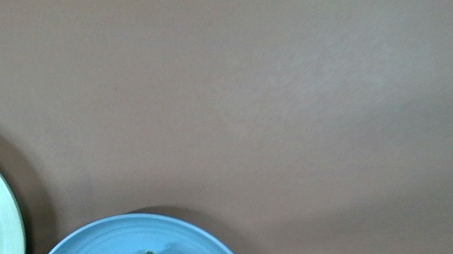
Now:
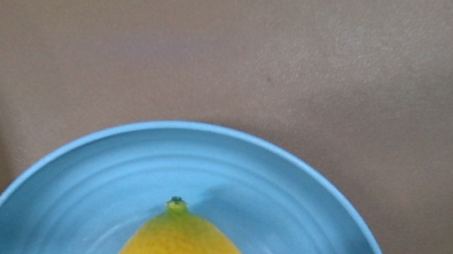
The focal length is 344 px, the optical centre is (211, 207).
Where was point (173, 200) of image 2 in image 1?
[148, 253]
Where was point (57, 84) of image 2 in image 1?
[85, 178]
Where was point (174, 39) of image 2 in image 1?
[153, 159]
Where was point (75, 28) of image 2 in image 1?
[98, 149]
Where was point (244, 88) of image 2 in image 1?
[191, 188]
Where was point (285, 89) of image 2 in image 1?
[213, 190]
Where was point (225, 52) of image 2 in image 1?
[182, 168]
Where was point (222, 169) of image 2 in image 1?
[176, 235]
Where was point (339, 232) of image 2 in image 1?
out of view
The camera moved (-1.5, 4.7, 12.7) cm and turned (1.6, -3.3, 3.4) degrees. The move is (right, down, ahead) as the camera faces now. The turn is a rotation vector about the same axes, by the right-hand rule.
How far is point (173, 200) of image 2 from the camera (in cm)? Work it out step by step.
Same point in image 1: (148, 253)
Lens distortion: small
Corrected for the turn = (148, 253) rotated by (-1.6, 3.3, -3.4) degrees = (171, 265)
Parallax in y = 265 − 200 = 65 px
Pixels from centre = 265 − 207 = 58 px
Depth = (focal length × move down − pixels from centre × move ahead) / parallax = (344 × 4.7 − 58 × 12.7) / 65 = (1616.8 − 736.6) / 65 = 880.2 / 65 = 13.5 cm
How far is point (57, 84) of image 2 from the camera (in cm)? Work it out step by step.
Same point in image 1: (85, 178)
Lens distortion: small
Corrected for the turn = (85, 178) rotated by (-1.6, 3.3, -3.4) degrees = (106, 195)
Parallax in y = 195 − 84 = 111 px
Pixels from centre = 195 − 207 = -12 px
Depth = (focal length × move down − pixels from centre × move ahead) / parallax = (344 × 4.7 − (-12) × 12.7) / 111 = (1616.8 − (-152.4)) / 111 = 1769.2 / 111 = 15.9 cm
